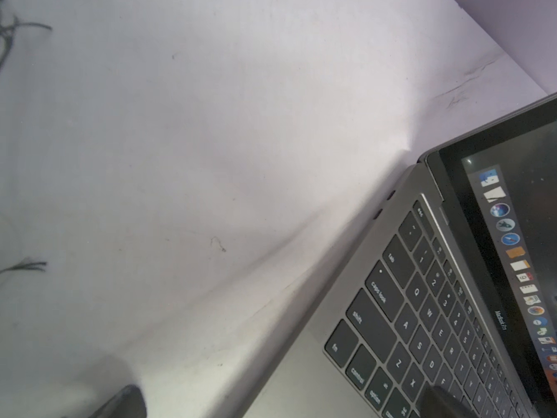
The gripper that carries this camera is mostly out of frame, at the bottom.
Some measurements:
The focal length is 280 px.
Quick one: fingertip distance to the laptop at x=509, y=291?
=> 20.3 cm.
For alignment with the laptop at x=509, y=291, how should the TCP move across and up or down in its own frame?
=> 16.6 cm to the right, 3.7 cm down.
